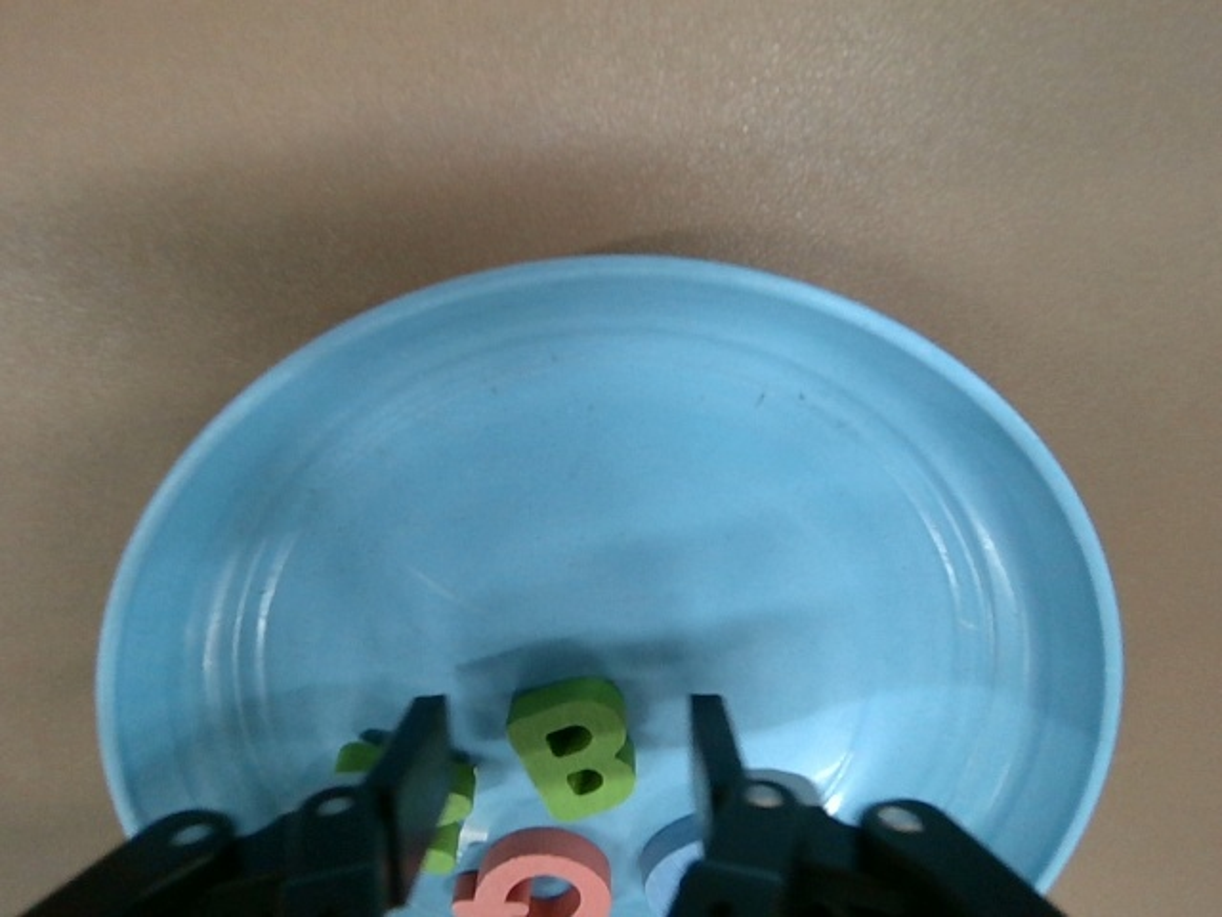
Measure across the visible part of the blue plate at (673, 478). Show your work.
Physical size ≈ 17.8 cm
Edges: (155, 500), (1120, 667)
Apparent size = √((1120 − 155)² + (667 − 500)²) = 979 px
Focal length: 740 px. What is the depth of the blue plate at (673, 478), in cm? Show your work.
Distance = focal length × physical size / apparent size = 740 × 17.8 / 979 = 13.5 cm
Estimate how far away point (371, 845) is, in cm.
10.3
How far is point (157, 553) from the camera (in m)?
0.13
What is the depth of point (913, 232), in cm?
13.8
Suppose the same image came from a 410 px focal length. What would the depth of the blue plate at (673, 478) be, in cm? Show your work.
Distance = focal length × physical size / apparent size = 410 × 17.8 / 979 = 7.5 cm
